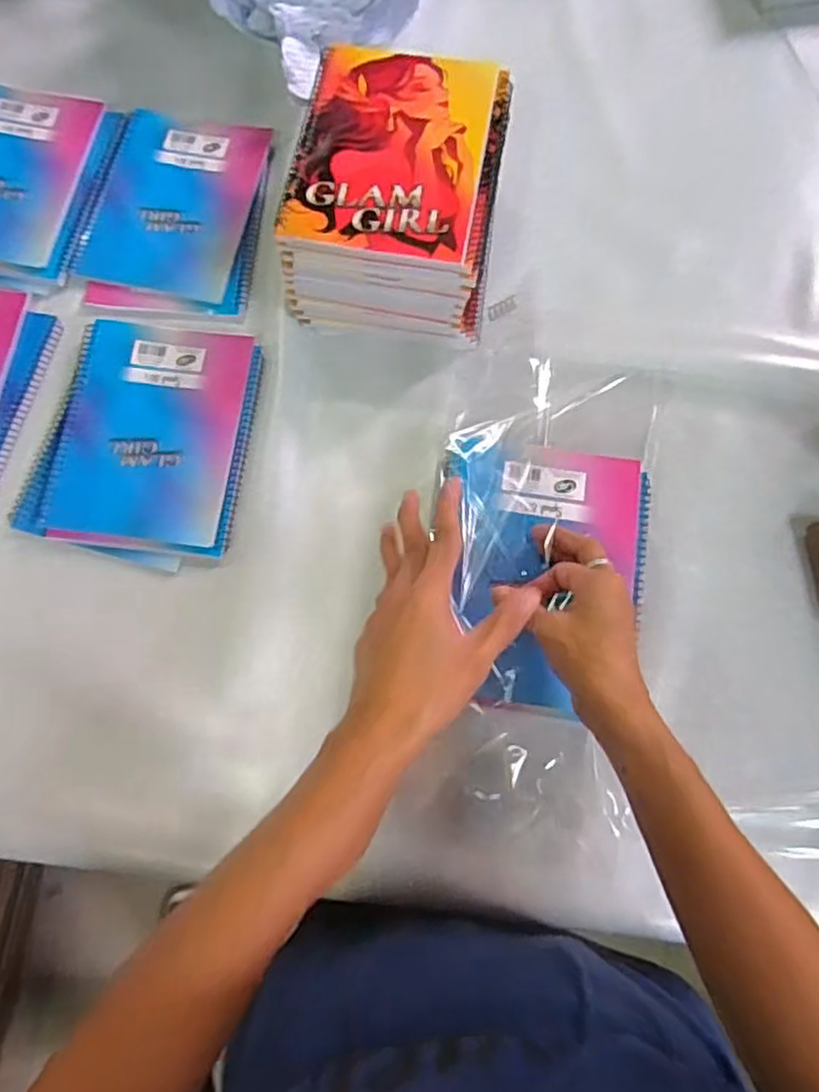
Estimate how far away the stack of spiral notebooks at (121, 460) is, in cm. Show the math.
Edges: (188, 329), (141, 567)
Real size ≈ 20.8 cm
Size in the image = √((188 - 141)² + (567 - 329)²) = 243 px
Focal length ≈ 680 px
Depth = focal length × real size / size in the image = 680 × 20.8 / 243 = 58.2 cm
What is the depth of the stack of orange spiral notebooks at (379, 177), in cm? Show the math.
Edges: (404, 52), (366, 327)
Real size ≈ 24.2 cm
Size in the image = √((404 - 366)² + (327 - 52)²) = 278 px
Depth = focal length × real size / size in the image = 680 × 24.2 / 278 = 59.2 cm
